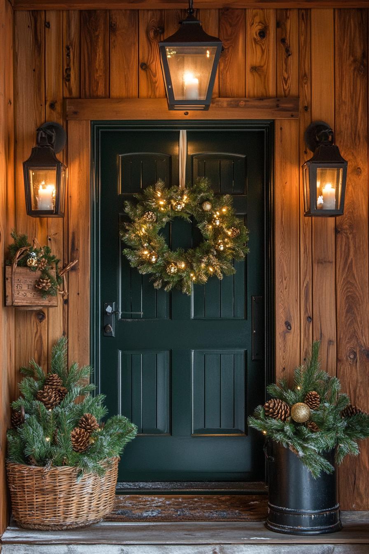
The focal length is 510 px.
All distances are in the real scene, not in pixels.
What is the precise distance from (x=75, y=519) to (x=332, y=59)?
2788 mm

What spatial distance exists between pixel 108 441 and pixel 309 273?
1406 mm

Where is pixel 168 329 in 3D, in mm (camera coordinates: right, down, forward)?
(-96, 307, 2984)

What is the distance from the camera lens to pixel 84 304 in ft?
9.34

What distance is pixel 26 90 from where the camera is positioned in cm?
286

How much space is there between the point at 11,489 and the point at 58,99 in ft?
6.86

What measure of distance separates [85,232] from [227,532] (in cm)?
172

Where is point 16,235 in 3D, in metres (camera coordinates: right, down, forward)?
(-0.90, -0.22, 2.71)

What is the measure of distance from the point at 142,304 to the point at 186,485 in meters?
1.07

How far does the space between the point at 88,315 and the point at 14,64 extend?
1.47 metres

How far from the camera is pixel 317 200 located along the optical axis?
259 centimetres

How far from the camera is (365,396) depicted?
2.80m

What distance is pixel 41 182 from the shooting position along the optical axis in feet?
8.43

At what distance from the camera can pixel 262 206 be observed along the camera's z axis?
299 cm

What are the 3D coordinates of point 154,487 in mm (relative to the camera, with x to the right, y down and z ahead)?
(-173, 1200, 2889)

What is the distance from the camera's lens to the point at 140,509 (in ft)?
8.77

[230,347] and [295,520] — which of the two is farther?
[230,347]

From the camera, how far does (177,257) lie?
9.11 feet

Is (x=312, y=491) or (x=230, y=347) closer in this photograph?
(x=312, y=491)

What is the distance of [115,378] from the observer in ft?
9.77
